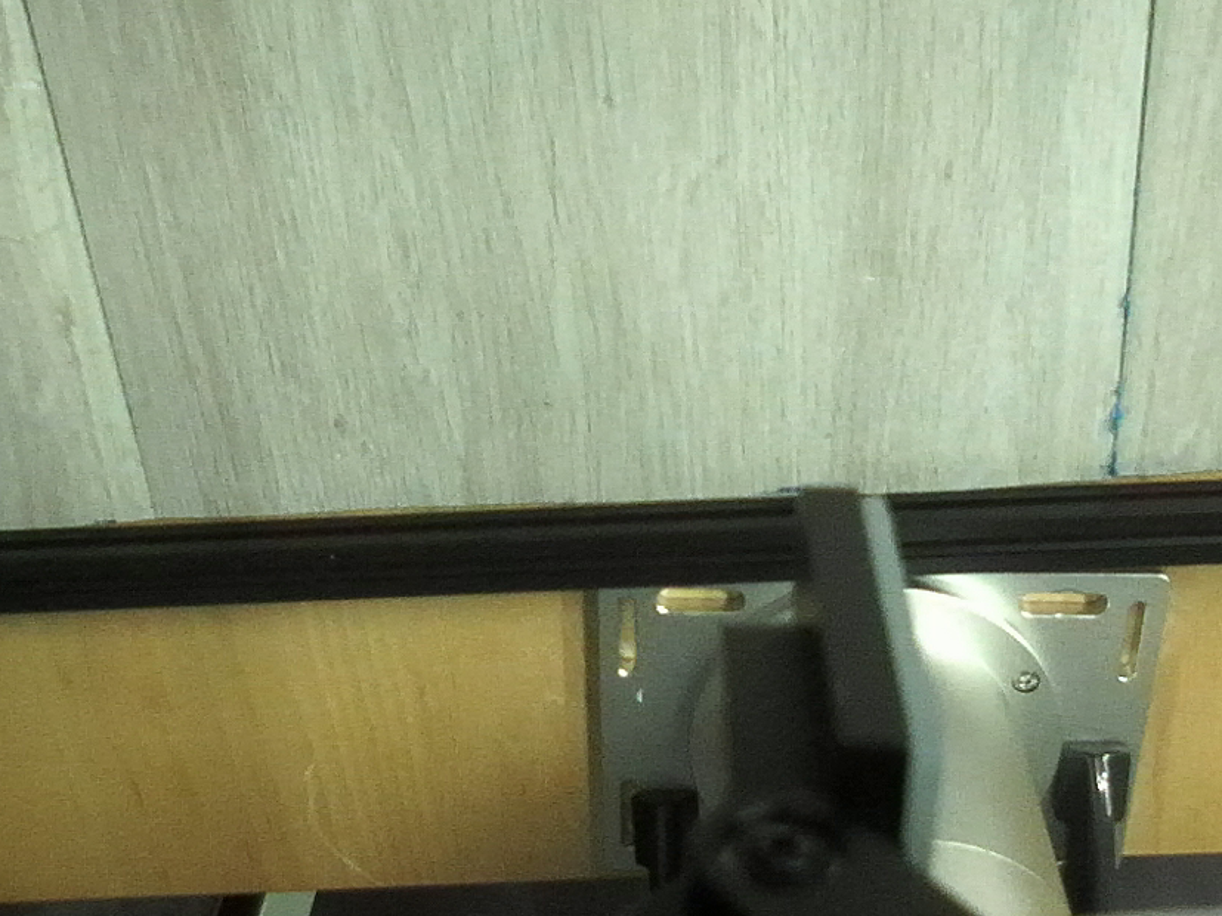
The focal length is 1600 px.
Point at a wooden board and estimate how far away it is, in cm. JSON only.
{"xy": [593, 76], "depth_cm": 44.5}
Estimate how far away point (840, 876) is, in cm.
10.4
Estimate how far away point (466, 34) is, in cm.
44.0
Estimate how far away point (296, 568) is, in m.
0.51
